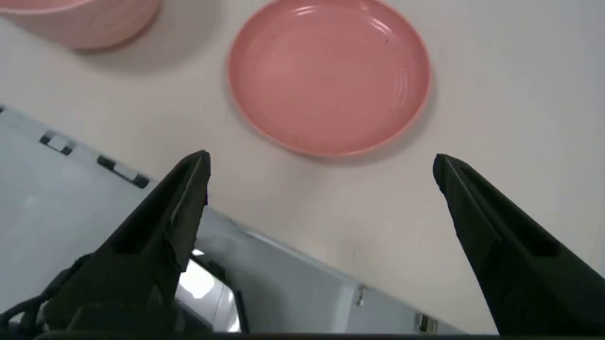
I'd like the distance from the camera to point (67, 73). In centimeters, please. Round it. Roughly 29 cm.
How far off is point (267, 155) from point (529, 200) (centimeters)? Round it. Roughly 23 cm.
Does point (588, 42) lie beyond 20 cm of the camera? Yes.
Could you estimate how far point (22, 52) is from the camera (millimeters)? Roughly 298 mm.
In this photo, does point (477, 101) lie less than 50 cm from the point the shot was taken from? Yes.
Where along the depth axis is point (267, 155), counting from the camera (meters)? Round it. Roughly 0.27 m.
